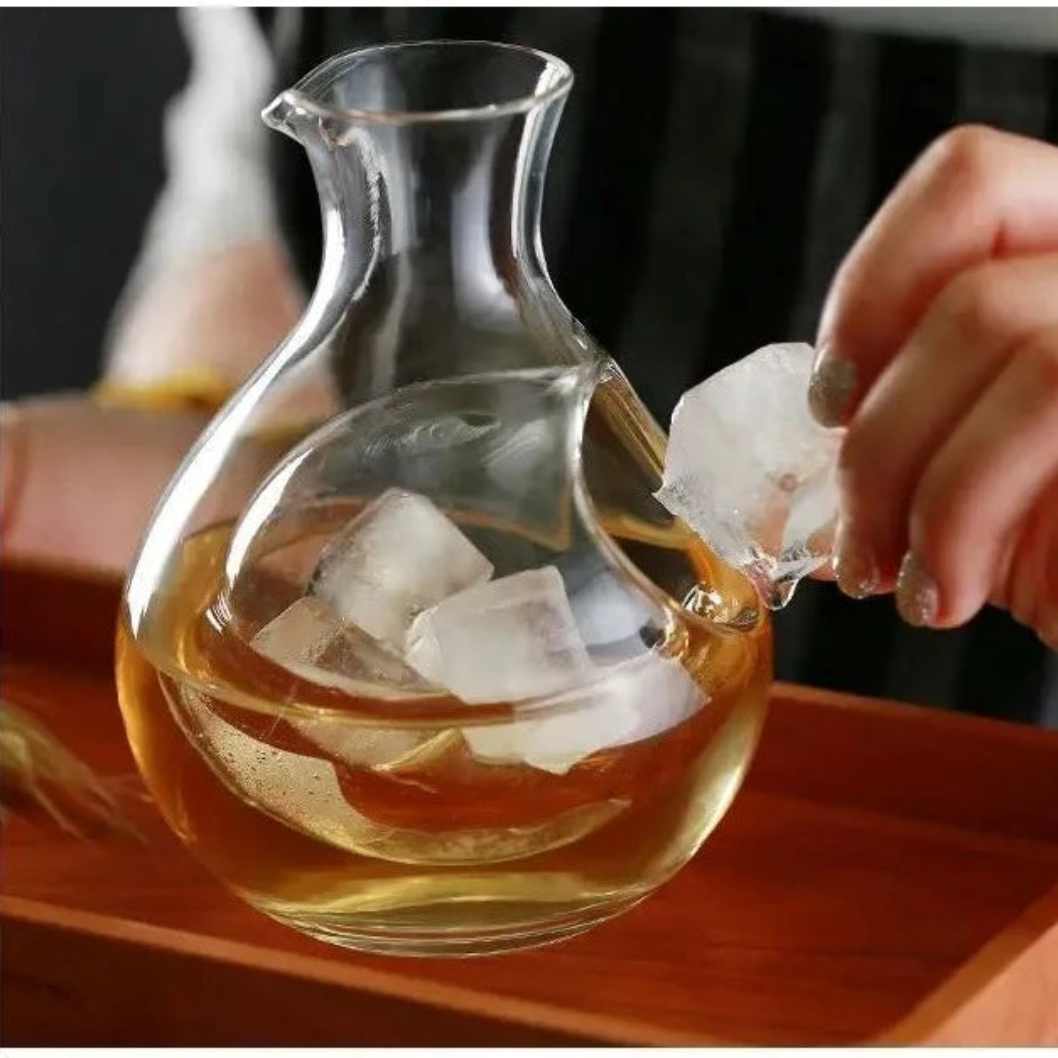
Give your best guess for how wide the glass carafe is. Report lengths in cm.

The width across the glass carafe works out to 9.6 cm.

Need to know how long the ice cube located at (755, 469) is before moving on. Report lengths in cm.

Along its longest axis, the ice cube located at (755, 469) measures 3.9 cm.

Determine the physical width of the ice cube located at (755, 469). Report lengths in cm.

The physical width of the ice cube located at (755, 469) comes out to 2.7 cm.

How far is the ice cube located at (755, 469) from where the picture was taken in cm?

Judging by eye, the ice cube located at (755, 469) is 48.2 cm from the camera.

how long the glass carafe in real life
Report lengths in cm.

At full length, the glass carafe measures close to 14.3 cm.

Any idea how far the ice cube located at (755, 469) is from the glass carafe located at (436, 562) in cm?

The vector from the ice cube located at (755, 469) to the glass carafe located at (436, 562) has a length of 5.2 cm.

